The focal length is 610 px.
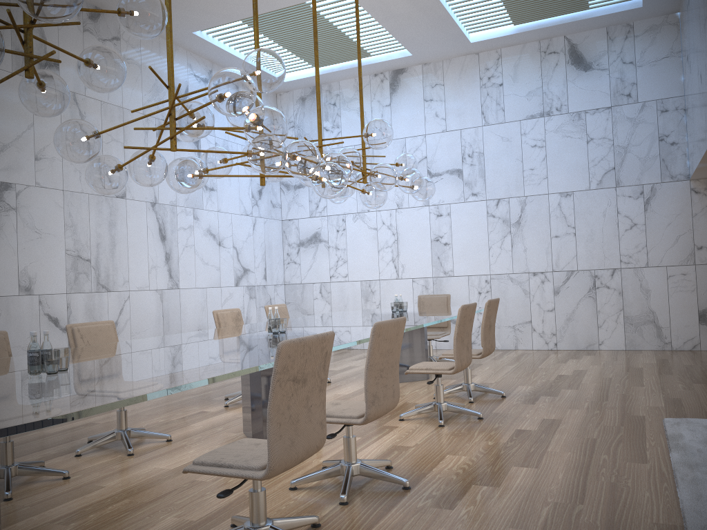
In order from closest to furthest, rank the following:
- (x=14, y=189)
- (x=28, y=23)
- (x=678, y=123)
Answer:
(x=28, y=23) → (x=14, y=189) → (x=678, y=123)

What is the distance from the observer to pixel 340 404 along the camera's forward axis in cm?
384

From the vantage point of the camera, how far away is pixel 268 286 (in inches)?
449

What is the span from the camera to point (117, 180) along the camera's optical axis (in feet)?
13.9

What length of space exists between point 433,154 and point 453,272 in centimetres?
208

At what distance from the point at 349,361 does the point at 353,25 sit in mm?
5133

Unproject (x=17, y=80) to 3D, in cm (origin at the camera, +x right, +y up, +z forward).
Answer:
(-380, 209, 693)

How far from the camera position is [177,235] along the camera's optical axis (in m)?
9.20

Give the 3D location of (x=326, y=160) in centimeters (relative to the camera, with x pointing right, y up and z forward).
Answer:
(-22, 85, 500)

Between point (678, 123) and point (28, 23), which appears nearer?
point (28, 23)

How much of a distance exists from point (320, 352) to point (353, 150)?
149 inches

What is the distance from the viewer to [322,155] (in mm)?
5960

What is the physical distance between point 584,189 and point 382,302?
3883mm

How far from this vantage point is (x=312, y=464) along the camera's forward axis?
13.7 feet

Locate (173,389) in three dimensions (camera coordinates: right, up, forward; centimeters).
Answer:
(-71, -50, 243)

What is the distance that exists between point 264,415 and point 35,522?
1.77 meters

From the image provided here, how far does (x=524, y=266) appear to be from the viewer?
32.7ft

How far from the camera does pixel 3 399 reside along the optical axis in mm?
2344

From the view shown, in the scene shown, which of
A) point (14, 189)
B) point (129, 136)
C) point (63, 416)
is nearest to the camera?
point (63, 416)

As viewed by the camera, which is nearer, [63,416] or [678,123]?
[63,416]

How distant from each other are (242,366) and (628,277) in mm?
7903

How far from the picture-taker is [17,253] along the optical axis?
6.82 meters

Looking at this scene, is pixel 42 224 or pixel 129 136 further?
pixel 129 136
